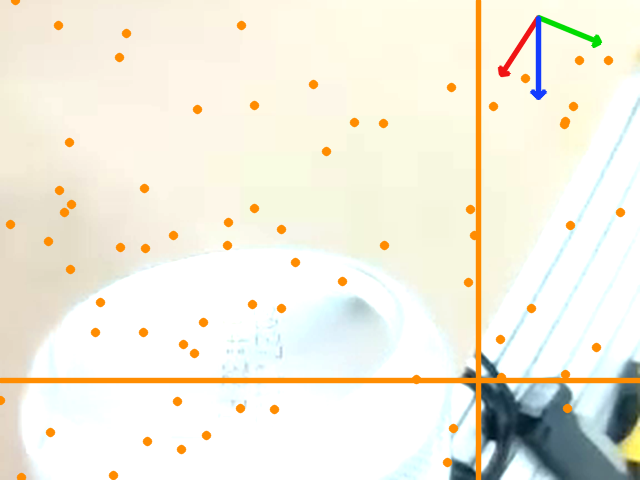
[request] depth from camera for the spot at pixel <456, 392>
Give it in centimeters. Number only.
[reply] 61.4
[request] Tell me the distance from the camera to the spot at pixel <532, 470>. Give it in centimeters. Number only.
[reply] 62.9
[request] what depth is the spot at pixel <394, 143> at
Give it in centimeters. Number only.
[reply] 43.0
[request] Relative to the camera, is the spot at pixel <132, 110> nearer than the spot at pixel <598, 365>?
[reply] yes
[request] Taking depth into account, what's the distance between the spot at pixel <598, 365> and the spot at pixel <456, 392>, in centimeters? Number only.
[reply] 14.1
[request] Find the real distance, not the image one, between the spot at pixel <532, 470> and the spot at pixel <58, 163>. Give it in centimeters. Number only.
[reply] 45.7
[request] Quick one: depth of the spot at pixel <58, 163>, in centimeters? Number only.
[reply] 36.5
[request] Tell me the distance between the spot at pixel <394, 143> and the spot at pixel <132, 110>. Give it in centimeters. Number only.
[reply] 14.1
